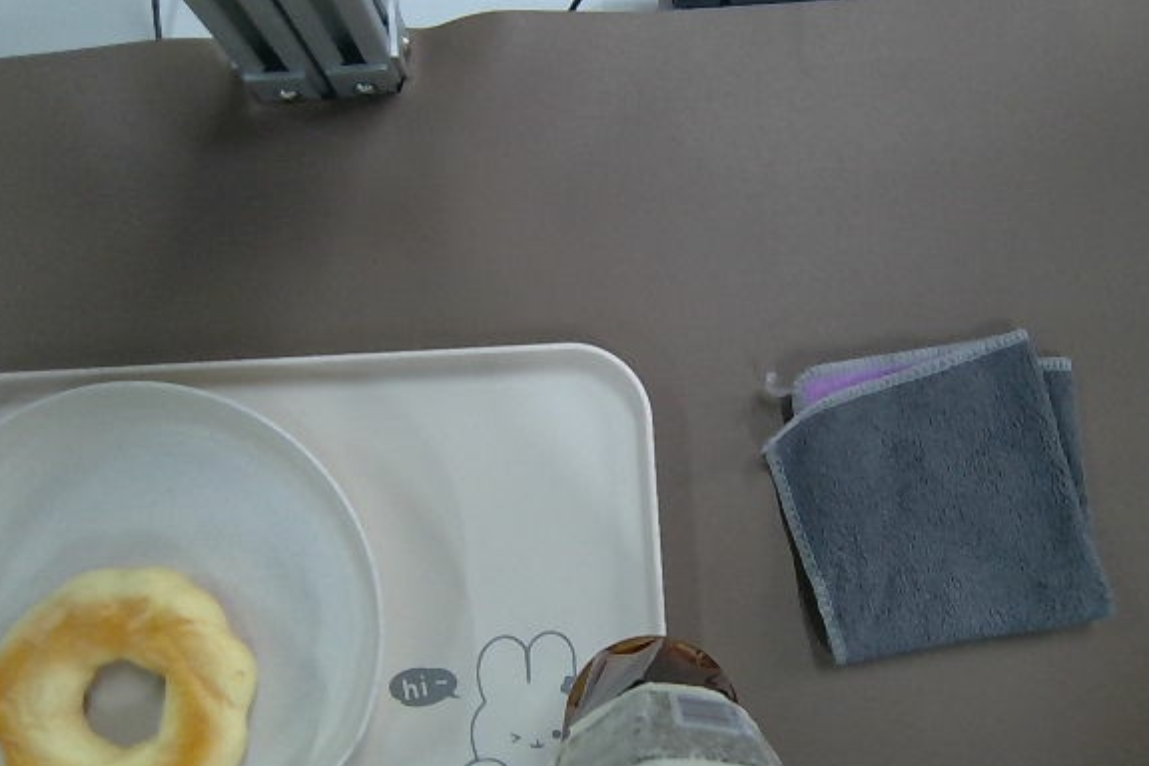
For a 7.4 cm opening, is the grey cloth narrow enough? No
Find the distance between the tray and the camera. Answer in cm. 40.0
